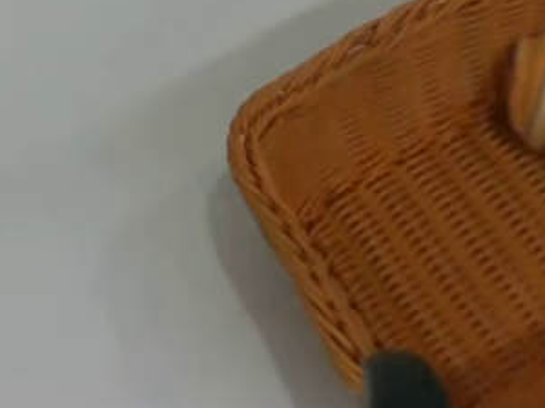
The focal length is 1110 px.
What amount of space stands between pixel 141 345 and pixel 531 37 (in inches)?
9.89

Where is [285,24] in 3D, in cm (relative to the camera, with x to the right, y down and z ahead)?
(0.7, -10.1, 62.1)

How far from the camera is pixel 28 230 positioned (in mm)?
566

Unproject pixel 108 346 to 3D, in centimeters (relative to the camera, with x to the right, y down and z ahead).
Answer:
(-8.0, 7.0, 54.5)

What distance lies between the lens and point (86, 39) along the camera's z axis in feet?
2.004

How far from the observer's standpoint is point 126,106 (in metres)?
0.597

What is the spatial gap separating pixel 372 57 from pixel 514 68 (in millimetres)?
80

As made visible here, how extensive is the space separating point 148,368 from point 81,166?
115 mm

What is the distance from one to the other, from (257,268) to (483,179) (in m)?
0.124

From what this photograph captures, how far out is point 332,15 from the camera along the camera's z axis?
0.625m

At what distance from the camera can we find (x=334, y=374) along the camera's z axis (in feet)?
1.791

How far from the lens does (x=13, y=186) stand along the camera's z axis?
575 mm

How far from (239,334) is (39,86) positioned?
6.91 inches

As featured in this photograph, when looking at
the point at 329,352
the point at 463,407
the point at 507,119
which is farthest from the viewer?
the point at 507,119

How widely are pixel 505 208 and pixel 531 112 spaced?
5.2 centimetres

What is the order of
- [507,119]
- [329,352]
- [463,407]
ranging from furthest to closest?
[507,119], [463,407], [329,352]

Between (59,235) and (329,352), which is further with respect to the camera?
(59,235)

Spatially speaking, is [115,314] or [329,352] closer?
[329,352]

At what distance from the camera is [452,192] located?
1.874 ft

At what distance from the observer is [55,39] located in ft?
2.001

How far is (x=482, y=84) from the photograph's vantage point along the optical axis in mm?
578

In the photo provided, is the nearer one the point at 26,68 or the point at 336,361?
the point at 336,361

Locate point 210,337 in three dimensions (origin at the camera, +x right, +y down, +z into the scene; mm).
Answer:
(-31, 66, 550)
